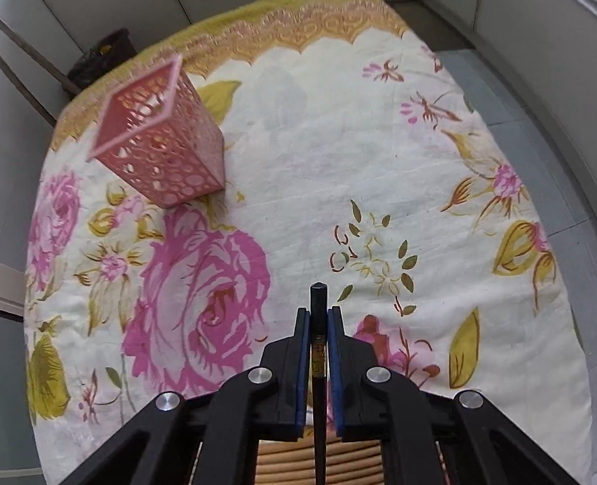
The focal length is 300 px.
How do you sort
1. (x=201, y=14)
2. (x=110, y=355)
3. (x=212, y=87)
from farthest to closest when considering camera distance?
(x=201, y=14)
(x=212, y=87)
(x=110, y=355)

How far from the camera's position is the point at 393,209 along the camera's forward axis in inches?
8.14

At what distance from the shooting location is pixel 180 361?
199mm

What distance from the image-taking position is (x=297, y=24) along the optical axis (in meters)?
0.33

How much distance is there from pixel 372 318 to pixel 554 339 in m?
0.14

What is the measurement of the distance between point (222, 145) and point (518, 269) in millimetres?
268

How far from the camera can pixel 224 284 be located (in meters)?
0.21

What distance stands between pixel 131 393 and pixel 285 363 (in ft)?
0.64

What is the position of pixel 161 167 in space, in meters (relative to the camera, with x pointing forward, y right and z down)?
(0.208, -0.107, -0.058)

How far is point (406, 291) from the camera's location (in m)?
0.18

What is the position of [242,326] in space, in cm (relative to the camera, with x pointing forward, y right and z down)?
(19.9, -4.0, 5.8)

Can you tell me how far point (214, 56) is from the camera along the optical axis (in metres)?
0.34

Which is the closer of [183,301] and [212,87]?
[183,301]

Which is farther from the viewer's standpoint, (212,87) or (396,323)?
(212,87)

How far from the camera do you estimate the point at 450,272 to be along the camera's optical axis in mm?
179

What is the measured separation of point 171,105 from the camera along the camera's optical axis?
0.17m

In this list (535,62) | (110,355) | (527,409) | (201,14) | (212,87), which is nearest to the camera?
(527,409)

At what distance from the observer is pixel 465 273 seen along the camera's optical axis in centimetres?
17.6

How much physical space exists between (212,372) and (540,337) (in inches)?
9.08

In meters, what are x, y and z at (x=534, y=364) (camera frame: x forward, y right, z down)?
(0.138, 0.155, 0.081)

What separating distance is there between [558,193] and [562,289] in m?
0.52

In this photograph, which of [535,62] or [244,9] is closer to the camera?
[244,9]

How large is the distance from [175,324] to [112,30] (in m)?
1.09
